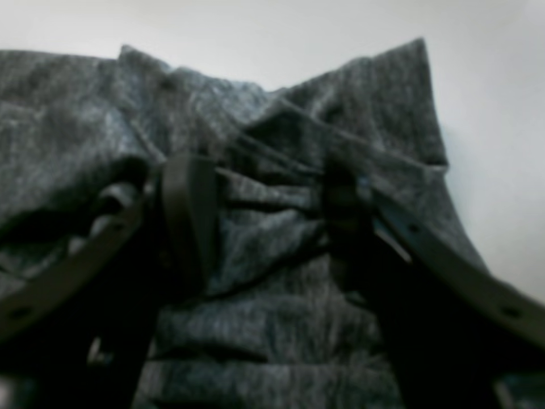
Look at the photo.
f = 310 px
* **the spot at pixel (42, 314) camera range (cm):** 5.3
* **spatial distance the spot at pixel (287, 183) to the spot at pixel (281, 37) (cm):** 8.7
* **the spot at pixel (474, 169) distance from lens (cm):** 14.4
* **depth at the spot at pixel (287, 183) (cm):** 11.3
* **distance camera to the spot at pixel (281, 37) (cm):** 15.6
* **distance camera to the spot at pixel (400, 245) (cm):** 7.5
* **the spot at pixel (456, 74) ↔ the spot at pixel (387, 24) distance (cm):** 4.3
